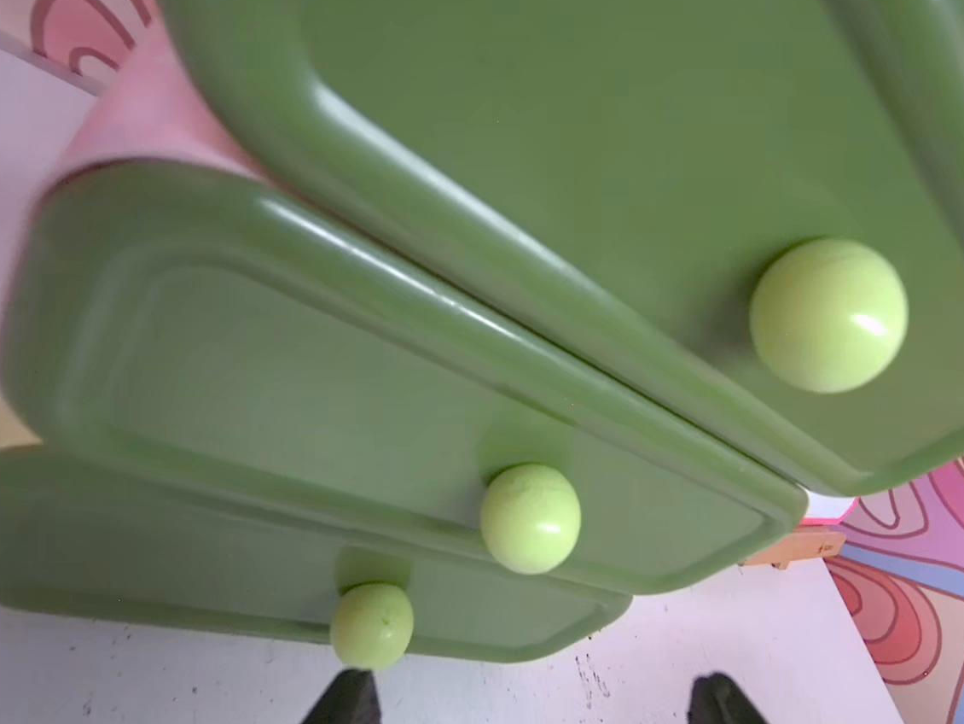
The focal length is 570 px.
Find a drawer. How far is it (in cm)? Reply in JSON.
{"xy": [231, 353], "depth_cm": 9.2}
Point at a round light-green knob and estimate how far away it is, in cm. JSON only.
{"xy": [828, 299], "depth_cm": 9.0}
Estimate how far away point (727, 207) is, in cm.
8.5
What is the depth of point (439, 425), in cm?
11.6
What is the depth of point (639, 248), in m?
0.088
